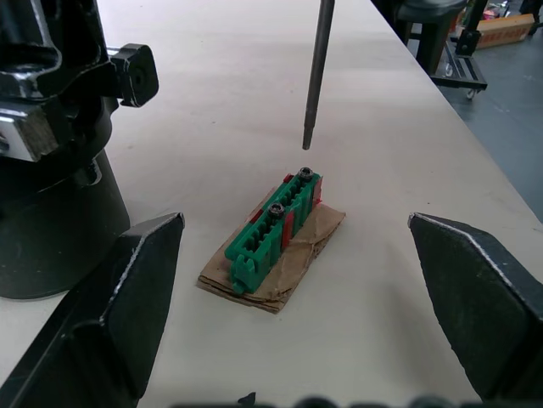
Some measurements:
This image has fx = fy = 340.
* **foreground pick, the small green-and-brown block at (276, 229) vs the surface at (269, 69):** the small green-and-brown block at (276, 229)
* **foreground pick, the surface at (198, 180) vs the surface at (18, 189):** the surface at (18, 189)
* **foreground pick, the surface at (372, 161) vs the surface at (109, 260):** the surface at (109, 260)
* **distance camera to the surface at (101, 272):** 66 millimetres
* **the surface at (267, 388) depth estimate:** 81 millimetres
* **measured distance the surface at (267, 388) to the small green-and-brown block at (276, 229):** 41 millimetres
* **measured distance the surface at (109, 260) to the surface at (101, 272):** 4 millimetres
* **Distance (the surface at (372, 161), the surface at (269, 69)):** 123 millimetres
